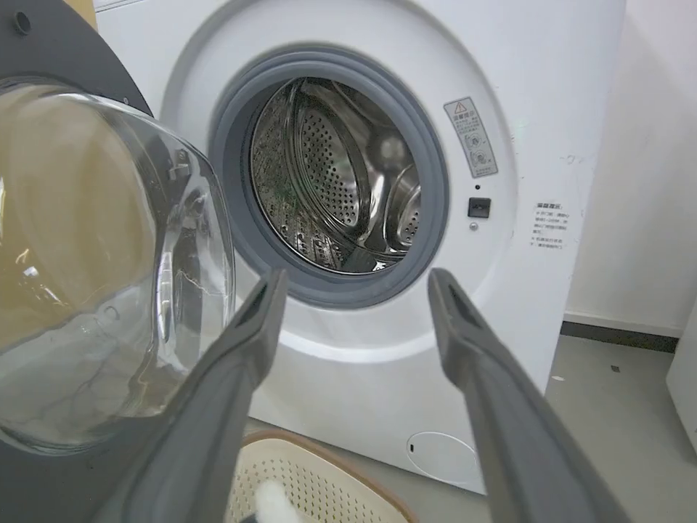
1. Which one is deeper in the image, the surface at (x=389, y=388) or the surface at (x=584, y=401)?
surface at (x=584, y=401)
2. Is the surface at (x=306, y=93) less than 40 cm out from the lens? (yes/no)
No.
3. Do you think the surface at (x=520, y=107) or the surface at (x=377, y=495) is closer to the camera?
surface at (x=520, y=107)
4. From the camera's point of view, how much farther is the surface at (x=383, y=343) than the surface at (x=534, y=346)? Use centimetres.
10.5
